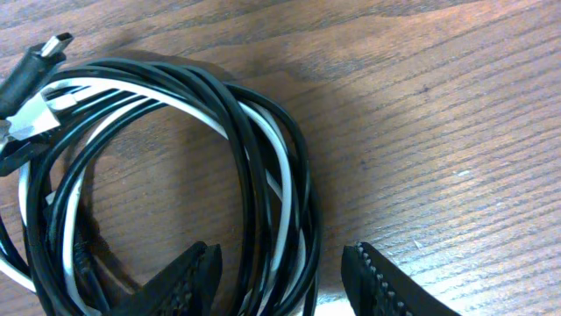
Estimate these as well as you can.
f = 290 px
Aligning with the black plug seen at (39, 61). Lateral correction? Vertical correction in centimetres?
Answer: left: 6.3, up: 6.2
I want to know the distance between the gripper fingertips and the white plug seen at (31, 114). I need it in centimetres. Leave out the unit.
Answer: 9.9
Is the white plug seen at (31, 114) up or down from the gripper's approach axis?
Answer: up
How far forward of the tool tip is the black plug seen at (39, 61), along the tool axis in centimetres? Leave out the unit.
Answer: 0.7
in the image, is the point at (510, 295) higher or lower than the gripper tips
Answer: lower
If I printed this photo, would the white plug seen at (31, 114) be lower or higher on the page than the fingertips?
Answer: higher
